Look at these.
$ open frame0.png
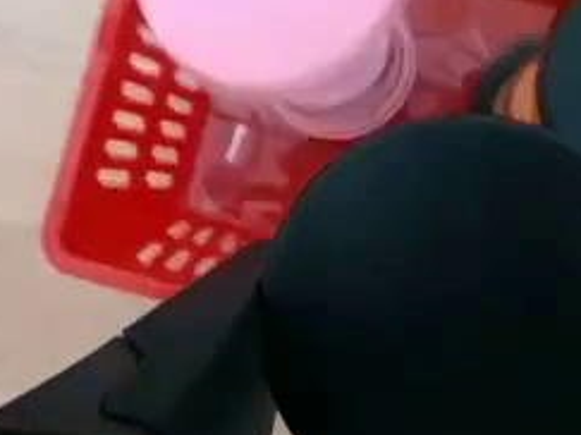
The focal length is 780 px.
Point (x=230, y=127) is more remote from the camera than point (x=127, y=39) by 4.6 centimeters.
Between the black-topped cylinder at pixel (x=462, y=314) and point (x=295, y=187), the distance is 13.8 centimeters.
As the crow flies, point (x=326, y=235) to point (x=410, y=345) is 1.5 centimeters.
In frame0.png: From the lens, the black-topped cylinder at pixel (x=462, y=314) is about 8.5 centimeters away.
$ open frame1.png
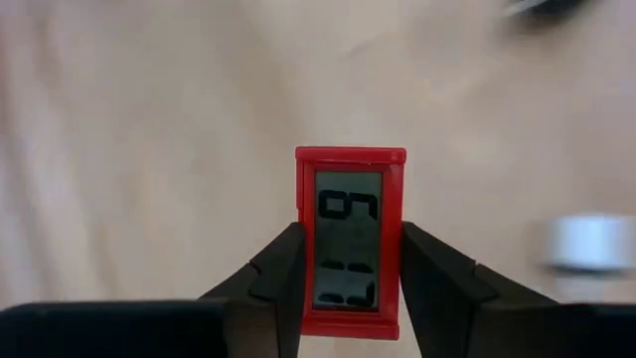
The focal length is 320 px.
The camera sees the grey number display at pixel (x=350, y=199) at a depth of 10.1 centimeters.
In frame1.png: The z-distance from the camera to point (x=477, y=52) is 22.2 centimeters.
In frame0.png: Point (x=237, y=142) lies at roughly 22.1 centimeters from the camera.
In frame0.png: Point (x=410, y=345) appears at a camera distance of 8.6 centimeters.
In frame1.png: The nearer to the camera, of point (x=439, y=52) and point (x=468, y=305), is point (x=468, y=305).
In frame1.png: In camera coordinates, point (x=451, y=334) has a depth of 6.9 centimeters.
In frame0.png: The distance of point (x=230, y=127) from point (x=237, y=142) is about 0.5 centimeters.
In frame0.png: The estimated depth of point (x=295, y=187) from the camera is 22.0 centimeters.
